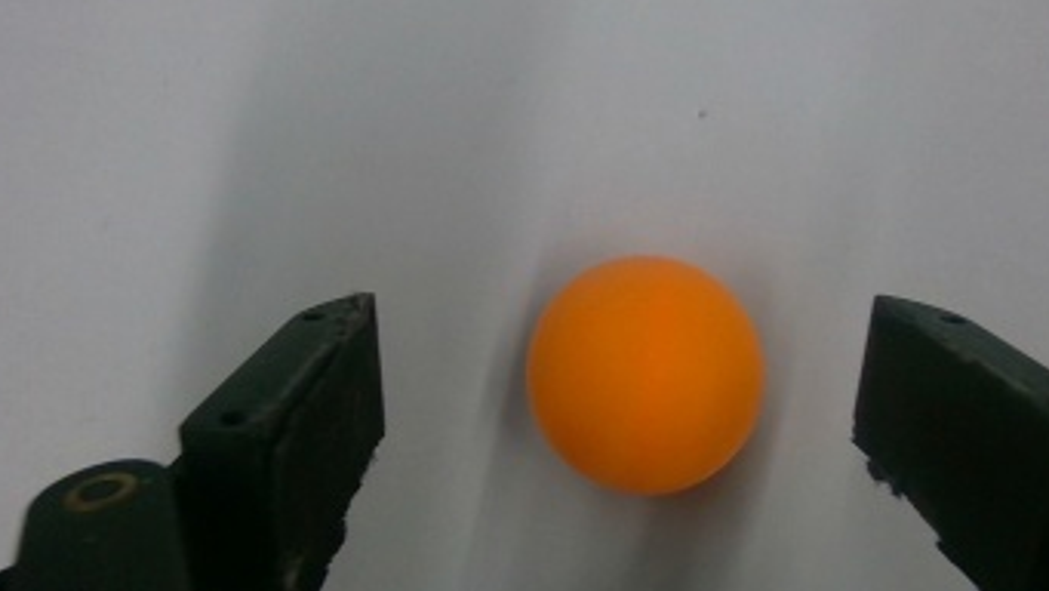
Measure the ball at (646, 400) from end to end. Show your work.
Physical span ~ 4.1 cm
Endpoints: (646, 257), (646, 494)
Span in the image = 494 - 257 = 237 px
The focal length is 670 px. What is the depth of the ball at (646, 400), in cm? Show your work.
Distance = focal length * physical span / span in the image = 670 * 4.1 / 237 = 11.6 cm
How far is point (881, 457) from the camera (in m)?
0.093
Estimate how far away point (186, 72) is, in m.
0.167
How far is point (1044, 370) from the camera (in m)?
0.074
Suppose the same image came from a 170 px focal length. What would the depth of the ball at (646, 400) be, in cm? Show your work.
Distance = focal length * physical span / span in the image = 170 * 4.1 / 237 = 2.9 cm
